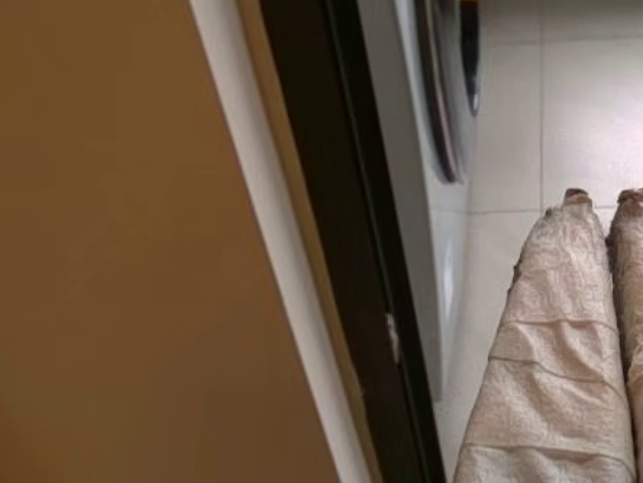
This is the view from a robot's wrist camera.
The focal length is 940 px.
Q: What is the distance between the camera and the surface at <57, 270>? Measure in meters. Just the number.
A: 0.479
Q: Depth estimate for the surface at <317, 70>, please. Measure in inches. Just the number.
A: 20.4
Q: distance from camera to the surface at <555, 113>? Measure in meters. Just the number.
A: 1.687
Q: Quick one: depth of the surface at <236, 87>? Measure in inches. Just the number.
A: 18.4
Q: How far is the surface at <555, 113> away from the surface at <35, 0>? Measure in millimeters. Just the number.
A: 1396
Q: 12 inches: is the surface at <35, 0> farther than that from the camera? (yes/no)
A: yes
